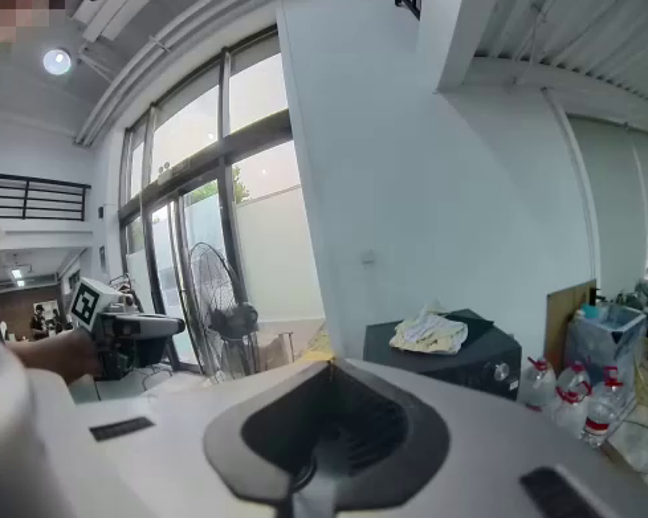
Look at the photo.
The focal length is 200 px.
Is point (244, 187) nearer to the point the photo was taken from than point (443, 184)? No.
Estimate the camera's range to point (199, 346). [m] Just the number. 2.20
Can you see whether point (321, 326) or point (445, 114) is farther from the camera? point (321, 326)
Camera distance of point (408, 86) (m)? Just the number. 1.20
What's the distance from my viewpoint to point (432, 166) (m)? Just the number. 1.21
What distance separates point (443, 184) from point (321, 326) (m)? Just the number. 1.57
